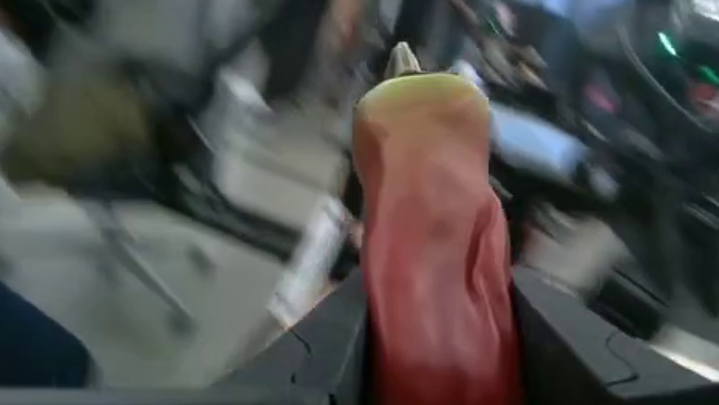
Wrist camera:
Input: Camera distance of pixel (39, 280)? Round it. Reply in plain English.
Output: 181 cm from the camera.
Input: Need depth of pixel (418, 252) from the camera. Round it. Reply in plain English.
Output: Maybe 9 cm.
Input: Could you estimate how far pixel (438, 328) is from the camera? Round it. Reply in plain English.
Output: That's 8 cm.
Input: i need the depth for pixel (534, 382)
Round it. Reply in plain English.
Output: That's 8 cm.
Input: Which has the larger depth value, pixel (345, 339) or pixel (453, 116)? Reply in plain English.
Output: Pixel (453, 116) is the more distant one.
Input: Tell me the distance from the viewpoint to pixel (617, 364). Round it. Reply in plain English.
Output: The camera is 6 cm from pixel (617, 364).
